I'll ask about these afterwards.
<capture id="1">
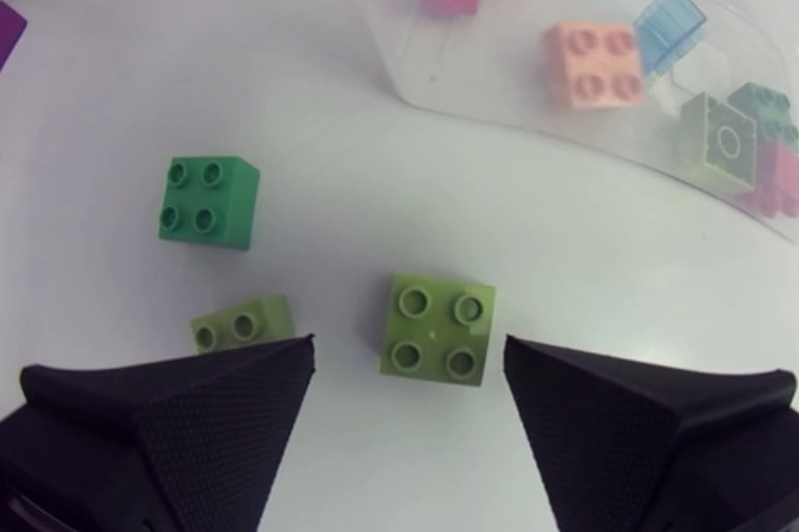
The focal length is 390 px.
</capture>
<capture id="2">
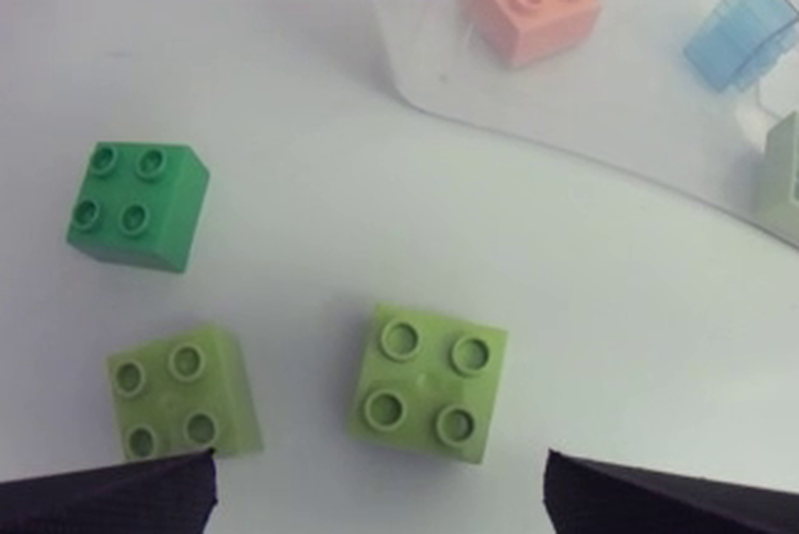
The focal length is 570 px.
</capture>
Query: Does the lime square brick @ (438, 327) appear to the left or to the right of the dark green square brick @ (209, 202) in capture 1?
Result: right
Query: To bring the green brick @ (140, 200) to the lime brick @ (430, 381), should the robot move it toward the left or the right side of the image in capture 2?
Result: right
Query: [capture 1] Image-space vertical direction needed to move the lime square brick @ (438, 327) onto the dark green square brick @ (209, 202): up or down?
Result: up
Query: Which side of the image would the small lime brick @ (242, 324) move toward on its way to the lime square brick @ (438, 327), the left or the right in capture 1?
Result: right
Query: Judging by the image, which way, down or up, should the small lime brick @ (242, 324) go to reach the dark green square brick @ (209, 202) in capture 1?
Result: up
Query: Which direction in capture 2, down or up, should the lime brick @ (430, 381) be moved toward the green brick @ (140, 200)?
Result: up
